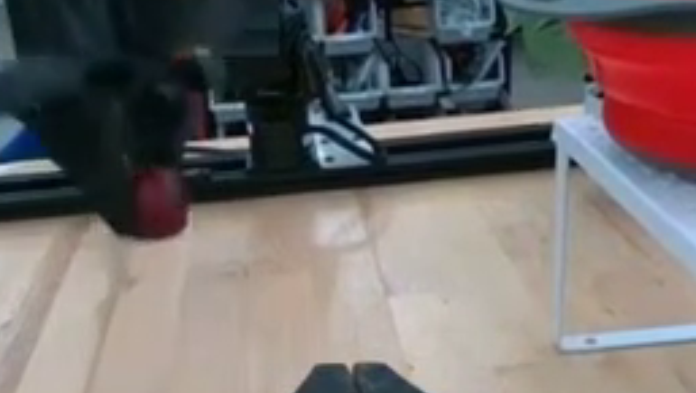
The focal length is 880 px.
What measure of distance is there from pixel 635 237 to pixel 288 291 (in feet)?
0.846

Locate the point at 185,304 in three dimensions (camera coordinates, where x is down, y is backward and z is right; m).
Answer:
(0.076, -0.596, -0.114)

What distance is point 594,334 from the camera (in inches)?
21.05

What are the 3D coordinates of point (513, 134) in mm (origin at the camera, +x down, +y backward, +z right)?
(-58, -850, 153)

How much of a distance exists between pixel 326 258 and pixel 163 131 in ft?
0.613

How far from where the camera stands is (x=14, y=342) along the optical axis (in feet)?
1.833

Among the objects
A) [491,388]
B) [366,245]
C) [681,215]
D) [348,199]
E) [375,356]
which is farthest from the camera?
[348,199]

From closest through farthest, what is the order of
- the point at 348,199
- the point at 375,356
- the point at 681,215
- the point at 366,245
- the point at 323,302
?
the point at 681,215
the point at 375,356
the point at 323,302
the point at 366,245
the point at 348,199

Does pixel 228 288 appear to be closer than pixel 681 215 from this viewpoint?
No

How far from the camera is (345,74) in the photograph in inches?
95.68

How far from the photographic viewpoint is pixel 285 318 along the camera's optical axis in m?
0.572

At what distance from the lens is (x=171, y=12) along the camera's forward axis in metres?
0.480

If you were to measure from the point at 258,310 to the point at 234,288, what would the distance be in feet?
0.132

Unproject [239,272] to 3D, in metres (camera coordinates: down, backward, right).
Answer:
(0.057, -0.642, -0.082)

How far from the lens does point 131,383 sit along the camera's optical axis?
50.7cm

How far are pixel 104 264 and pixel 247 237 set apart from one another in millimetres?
116

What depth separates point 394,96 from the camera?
7.991 feet

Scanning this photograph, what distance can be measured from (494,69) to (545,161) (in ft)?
5.546

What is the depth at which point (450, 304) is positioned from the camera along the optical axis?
1.893 feet

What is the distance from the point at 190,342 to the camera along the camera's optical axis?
1.798 feet

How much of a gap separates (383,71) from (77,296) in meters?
1.874

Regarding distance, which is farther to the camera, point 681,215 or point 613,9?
point 681,215

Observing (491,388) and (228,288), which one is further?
(228,288)
